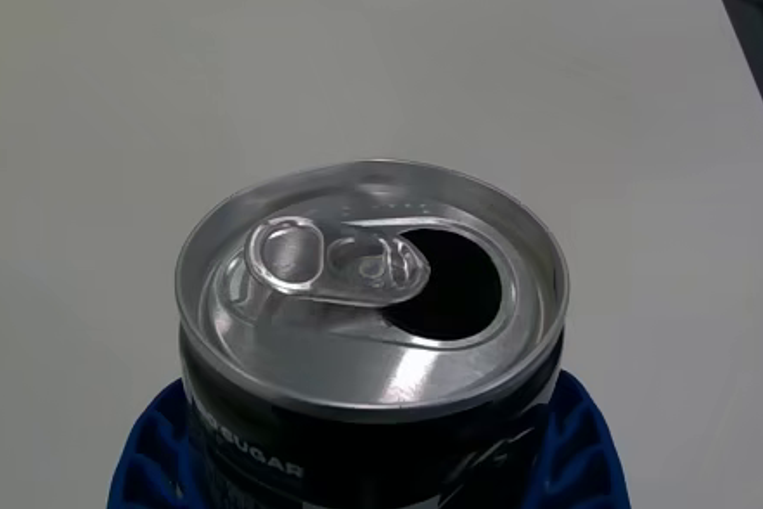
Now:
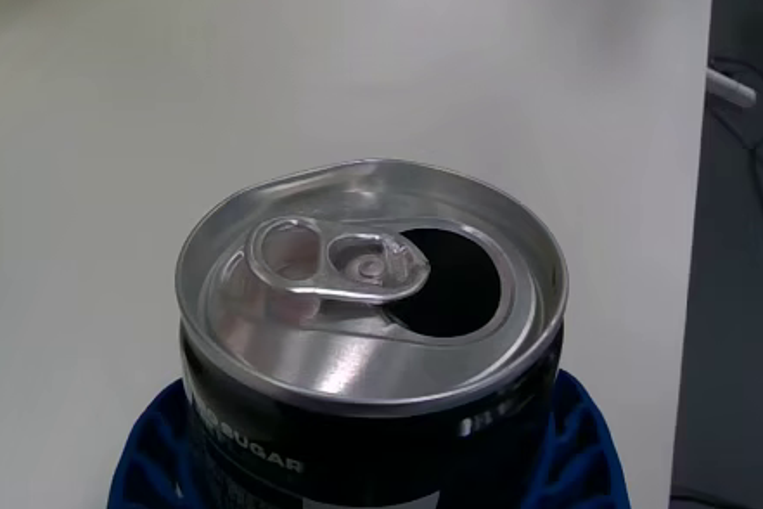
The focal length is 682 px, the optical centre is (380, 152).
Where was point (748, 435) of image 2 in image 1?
out of view
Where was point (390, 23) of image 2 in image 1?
out of view
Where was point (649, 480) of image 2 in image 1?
[732, 94]
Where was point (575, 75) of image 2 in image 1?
out of view
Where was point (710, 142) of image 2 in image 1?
hidden
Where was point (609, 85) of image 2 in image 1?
out of view
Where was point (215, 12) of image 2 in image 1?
out of view
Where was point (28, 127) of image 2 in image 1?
out of view
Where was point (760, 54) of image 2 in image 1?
out of view
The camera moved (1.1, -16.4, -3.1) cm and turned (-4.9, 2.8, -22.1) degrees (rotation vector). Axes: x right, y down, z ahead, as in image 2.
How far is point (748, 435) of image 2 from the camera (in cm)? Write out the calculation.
Match in image 1: out of view, so can't triangulate
Estimated depth ≈ 148.3 cm
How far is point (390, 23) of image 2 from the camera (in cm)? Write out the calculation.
Match in image 1: out of view, so can't triangulate
Estimated depth ≈ 46.7 cm
